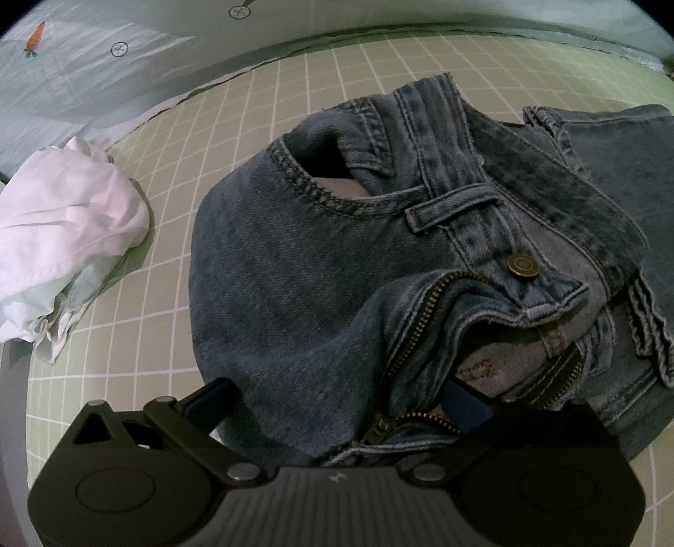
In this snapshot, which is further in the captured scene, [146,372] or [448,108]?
[146,372]

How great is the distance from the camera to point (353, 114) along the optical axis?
14.1 centimetres

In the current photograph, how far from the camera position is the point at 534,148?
0.453 ft

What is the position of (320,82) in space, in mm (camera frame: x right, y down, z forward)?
(-19, -252, 286)

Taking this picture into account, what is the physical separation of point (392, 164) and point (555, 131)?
0.137 metres

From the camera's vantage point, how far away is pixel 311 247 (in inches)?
5.44

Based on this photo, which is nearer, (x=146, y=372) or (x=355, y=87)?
(x=146, y=372)

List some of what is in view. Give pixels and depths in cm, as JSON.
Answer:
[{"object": "green grid mat", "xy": [269, 109], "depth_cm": 28.4}]

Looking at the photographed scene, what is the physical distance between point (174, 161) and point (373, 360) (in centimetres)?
32.3

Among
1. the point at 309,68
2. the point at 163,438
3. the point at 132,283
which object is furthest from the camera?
the point at 309,68

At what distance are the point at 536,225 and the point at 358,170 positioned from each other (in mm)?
95

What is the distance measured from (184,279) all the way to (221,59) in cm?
35.7

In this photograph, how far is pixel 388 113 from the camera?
0.141 meters

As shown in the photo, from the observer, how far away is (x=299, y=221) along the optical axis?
14.0 centimetres

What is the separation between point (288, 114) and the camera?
272 mm

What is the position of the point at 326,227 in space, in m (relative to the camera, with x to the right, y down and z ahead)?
(-0.005, -0.035, 0.138)

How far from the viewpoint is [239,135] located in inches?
10.93

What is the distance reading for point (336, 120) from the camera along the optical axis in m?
0.138
